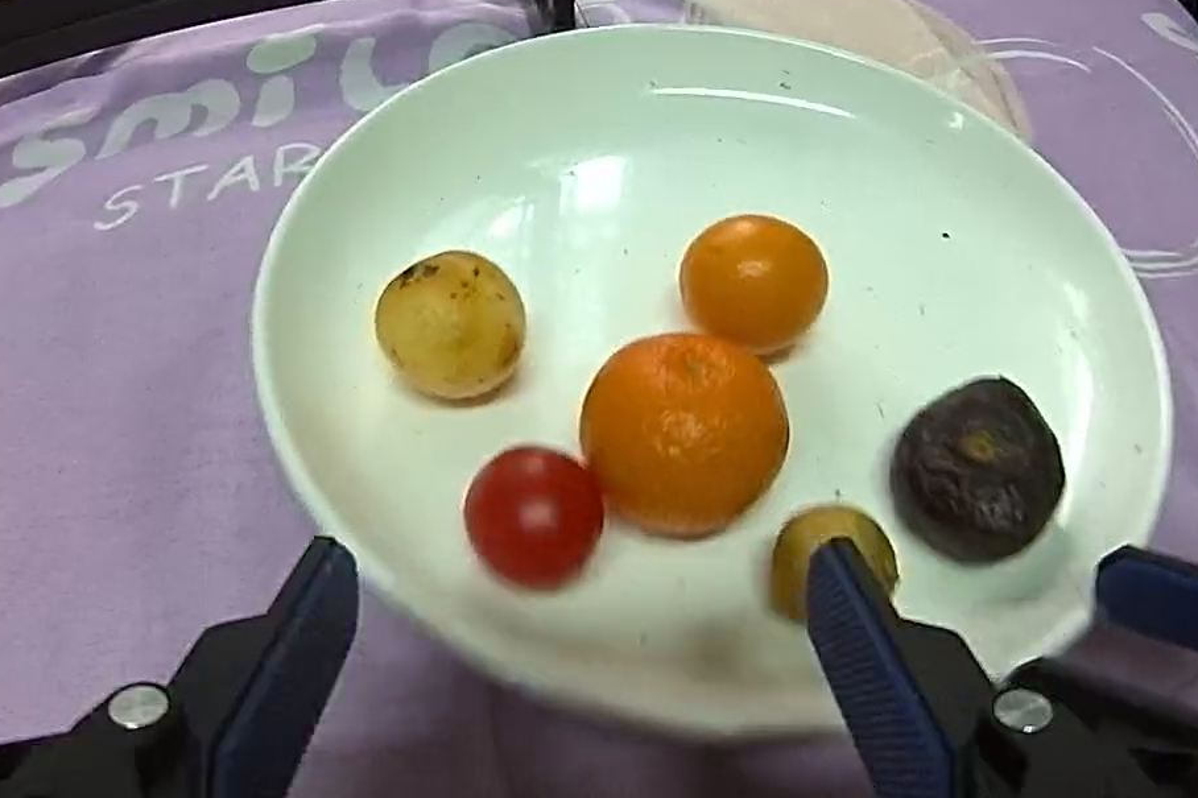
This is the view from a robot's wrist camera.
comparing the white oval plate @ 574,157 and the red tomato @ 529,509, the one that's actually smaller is the red tomato.
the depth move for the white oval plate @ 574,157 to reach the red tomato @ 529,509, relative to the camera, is closer
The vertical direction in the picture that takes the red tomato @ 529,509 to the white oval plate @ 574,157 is up.
